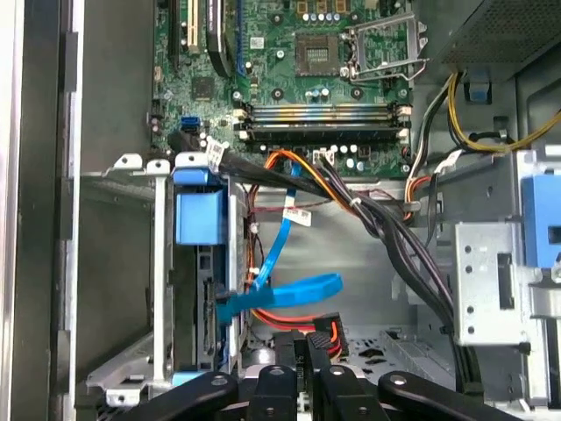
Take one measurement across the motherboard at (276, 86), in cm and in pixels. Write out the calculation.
Physical size ≈ 24.2 cm
Endpoints: (154, 84), (409, 89)
Size in pixels = √((409 - 154)² + (89 - 84)²) = 255 px
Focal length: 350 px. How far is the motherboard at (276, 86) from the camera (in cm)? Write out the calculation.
Distance = focal length × physical size / size in pixels = 350 × 24.2 / 255 = 33.2 cm
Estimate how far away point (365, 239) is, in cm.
33.8
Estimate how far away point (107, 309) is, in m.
0.238
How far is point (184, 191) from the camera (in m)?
0.187
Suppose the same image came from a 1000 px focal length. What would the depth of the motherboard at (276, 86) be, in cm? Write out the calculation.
Distance = focal length × physical size / size in pixels = 1000 × 24.2 / 255 = 94.9 cm
